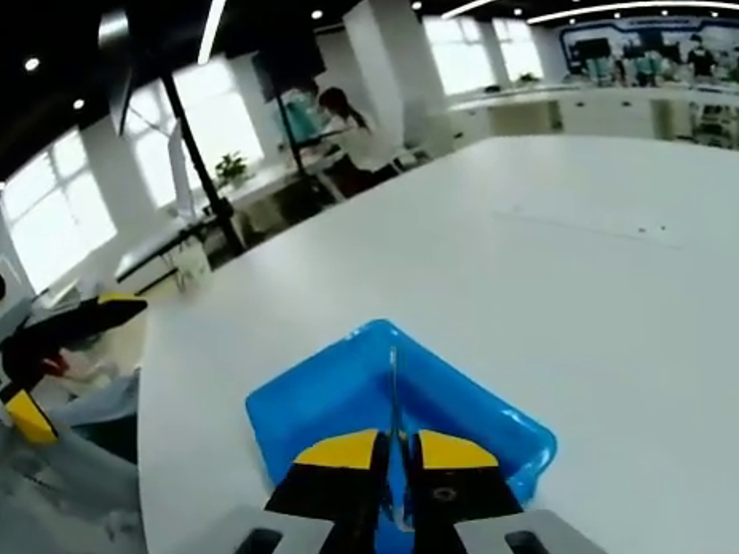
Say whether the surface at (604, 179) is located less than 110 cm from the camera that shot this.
yes
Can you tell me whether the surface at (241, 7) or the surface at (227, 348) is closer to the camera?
the surface at (227, 348)
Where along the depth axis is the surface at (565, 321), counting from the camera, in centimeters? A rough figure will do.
25 cm
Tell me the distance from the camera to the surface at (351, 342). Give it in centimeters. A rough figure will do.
25 cm
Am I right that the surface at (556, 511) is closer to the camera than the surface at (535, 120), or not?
yes
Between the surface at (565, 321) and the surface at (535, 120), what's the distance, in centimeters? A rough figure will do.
349 cm
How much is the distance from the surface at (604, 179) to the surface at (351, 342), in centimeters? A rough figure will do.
53 cm
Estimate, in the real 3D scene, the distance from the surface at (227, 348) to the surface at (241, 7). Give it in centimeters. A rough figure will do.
392 cm
